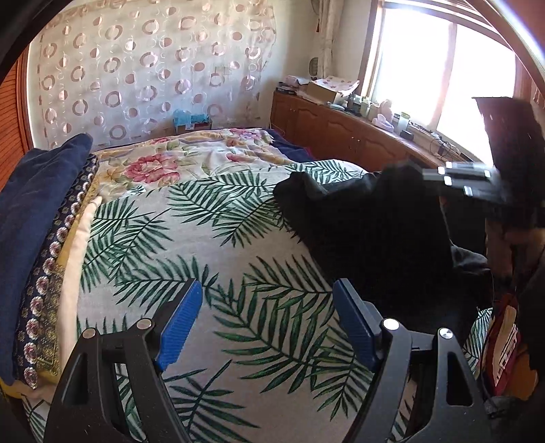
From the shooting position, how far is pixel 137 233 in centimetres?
20.2

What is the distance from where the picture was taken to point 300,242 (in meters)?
0.233

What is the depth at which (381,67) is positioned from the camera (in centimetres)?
118.7

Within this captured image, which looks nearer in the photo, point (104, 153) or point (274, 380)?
point (274, 380)

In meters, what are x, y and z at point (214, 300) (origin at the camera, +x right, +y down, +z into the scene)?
(-0.045, 0.060, 0.166)

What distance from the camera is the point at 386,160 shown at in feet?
3.726

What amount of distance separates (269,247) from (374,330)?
159 millimetres

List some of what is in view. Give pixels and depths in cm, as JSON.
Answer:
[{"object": "bed", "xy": [218, 273], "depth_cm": 18.7}]

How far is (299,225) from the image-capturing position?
24.6cm

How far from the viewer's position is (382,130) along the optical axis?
1.124 meters

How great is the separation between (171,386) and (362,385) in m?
0.145

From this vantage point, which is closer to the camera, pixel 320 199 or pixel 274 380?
pixel 274 380

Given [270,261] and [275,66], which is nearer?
[270,261]

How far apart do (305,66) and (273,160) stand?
156.8 cm

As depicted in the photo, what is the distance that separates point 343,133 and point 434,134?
2.390ft

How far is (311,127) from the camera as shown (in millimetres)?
1567

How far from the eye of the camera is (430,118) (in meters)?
1.055

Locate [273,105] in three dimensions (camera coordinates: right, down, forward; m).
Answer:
(0.054, -1.238, 1.845)
